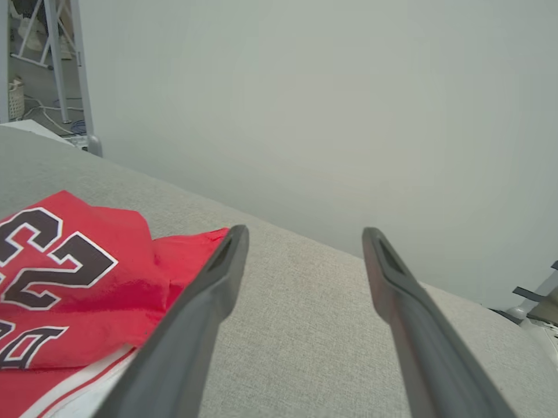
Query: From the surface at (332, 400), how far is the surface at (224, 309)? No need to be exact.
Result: 9 inches
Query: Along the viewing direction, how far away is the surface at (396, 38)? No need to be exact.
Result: 18 inches
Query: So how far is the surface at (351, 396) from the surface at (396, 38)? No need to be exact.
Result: 20 inches
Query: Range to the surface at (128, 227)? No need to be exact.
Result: 11 inches
